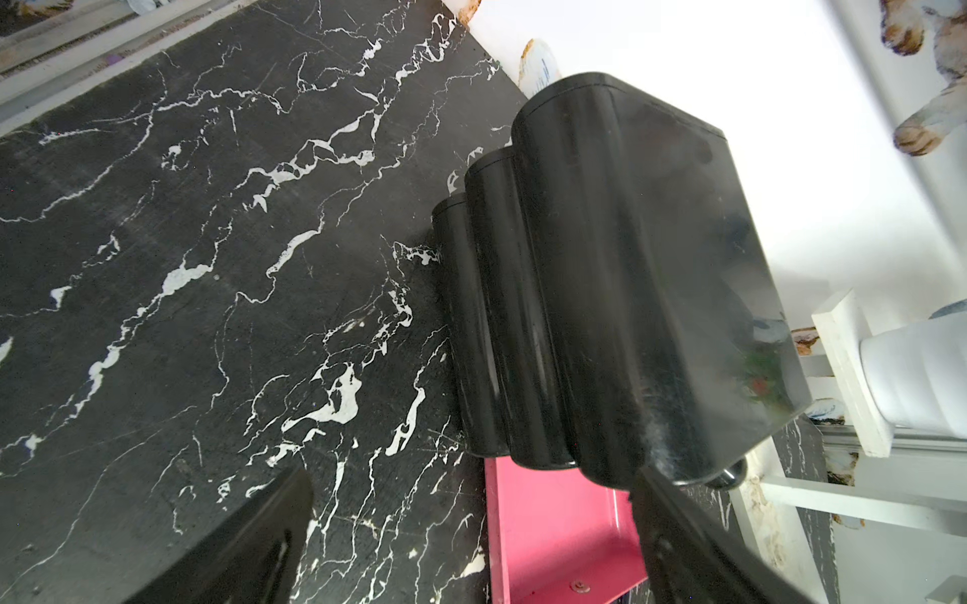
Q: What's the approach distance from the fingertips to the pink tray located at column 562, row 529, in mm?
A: 119 mm.
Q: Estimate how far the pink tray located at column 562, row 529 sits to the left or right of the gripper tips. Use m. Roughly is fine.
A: 0.08 m to the right.
